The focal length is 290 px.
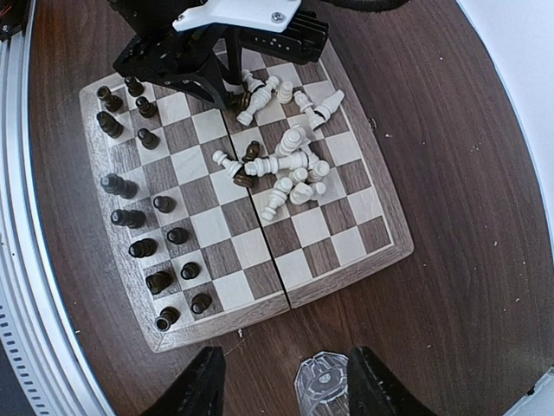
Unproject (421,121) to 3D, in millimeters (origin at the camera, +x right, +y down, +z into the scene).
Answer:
(178, -106, 335)

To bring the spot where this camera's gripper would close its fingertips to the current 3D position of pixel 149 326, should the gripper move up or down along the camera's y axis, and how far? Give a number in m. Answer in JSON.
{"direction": "down", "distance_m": 0.059}

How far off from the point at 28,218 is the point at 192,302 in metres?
0.23

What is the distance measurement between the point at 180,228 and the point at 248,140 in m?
0.10

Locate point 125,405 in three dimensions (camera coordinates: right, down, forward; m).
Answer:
(-0.177, 0.226, 0.248)

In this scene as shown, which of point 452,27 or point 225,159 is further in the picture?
point 452,27

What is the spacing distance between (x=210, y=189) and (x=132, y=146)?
9.0 centimetres

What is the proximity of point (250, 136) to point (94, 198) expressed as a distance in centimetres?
17.8

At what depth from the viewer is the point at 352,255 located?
277 millimetres

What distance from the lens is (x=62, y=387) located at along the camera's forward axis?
0.768ft

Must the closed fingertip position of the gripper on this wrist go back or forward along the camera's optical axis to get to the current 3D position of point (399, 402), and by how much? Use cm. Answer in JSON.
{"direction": "back", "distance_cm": 3.5}

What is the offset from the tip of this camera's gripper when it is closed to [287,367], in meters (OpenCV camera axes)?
(0.005, 0.117, 0.190)

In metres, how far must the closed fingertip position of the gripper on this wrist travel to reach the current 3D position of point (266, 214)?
0.17

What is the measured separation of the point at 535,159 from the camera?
37.6cm

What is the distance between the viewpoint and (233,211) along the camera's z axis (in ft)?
0.87

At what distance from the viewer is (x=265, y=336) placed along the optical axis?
0.28 meters

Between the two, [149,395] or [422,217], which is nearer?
[149,395]

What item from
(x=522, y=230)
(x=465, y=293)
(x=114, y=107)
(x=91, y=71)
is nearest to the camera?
(x=114, y=107)

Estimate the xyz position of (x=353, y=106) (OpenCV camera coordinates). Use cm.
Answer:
(7.7, -10.6, 29.5)

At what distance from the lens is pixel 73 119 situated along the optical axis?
0.886ft

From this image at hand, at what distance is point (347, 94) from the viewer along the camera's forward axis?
0.29 metres

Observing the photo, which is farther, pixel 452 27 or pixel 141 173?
pixel 452 27

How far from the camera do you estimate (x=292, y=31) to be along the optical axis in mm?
151

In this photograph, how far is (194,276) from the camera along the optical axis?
23.6cm

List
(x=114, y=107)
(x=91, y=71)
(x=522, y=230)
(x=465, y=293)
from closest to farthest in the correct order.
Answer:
1. (x=114, y=107)
2. (x=91, y=71)
3. (x=465, y=293)
4. (x=522, y=230)

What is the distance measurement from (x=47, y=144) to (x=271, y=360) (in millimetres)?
352

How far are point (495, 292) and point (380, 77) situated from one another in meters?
0.34
